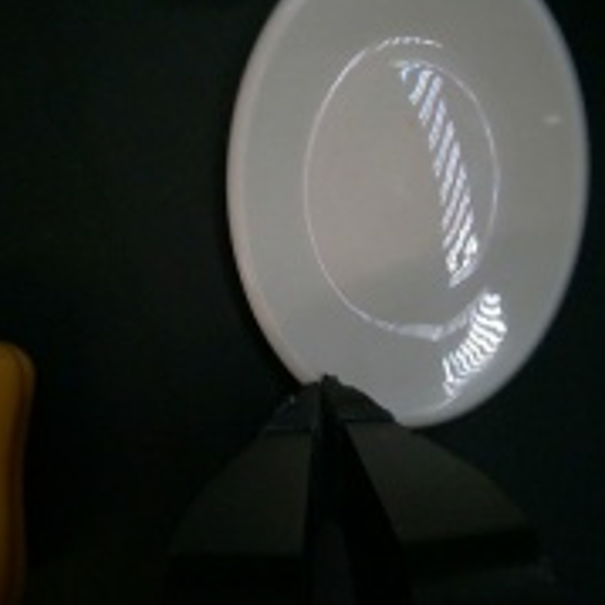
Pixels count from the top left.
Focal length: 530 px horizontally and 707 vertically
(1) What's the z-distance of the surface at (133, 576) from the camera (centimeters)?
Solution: 14
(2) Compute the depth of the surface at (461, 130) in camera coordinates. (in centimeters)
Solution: 15
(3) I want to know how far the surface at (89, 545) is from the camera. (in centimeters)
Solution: 14
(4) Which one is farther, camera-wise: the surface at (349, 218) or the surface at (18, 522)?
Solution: surface at (349, 218)
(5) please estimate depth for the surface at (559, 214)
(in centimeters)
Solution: 16
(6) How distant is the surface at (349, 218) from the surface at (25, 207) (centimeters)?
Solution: 9
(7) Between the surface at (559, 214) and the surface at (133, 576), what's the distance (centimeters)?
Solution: 14
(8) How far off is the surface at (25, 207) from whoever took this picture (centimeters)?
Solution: 14
